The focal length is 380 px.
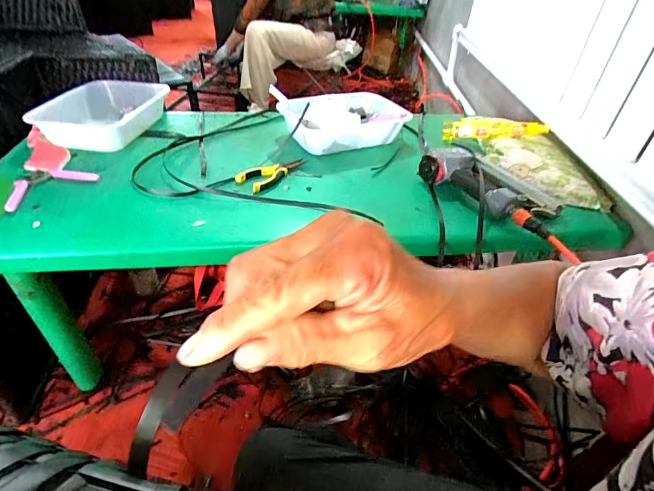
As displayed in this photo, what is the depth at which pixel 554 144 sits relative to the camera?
849 mm

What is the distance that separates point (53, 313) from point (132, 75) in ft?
2.040

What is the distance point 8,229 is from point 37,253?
0.278 feet

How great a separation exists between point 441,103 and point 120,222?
1.368 metres

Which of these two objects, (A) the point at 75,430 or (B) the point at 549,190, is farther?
(A) the point at 75,430

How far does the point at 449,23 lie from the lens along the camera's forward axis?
161.6cm

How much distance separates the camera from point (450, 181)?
74.2cm

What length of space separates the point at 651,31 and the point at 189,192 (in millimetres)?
844

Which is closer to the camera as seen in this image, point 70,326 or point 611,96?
point 611,96

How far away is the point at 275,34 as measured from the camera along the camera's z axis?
1863mm

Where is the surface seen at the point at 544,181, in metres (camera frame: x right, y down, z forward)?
(0.432, -0.128, 0.757)

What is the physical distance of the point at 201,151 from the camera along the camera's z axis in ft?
2.790

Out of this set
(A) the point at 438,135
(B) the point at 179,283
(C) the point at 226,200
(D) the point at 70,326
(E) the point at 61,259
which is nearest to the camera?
(E) the point at 61,259

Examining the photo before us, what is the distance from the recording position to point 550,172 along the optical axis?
0.776 meters

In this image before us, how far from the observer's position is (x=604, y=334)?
0.828 ft

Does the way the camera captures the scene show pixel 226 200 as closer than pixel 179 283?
Yes

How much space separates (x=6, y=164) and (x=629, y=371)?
40.52 inches

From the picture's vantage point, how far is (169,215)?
655 mm

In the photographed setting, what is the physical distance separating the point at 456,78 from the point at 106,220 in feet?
4.787

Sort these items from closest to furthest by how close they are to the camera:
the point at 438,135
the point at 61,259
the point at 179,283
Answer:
the point at 61,259 < the point at 438,135 < the point at 179,283

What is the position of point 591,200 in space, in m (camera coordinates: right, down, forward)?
(0.508, -0.086, 0.734)

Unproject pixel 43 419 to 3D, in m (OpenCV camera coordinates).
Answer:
(-0.634, 0.390, 0.855)

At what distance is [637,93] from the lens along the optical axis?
664 mm
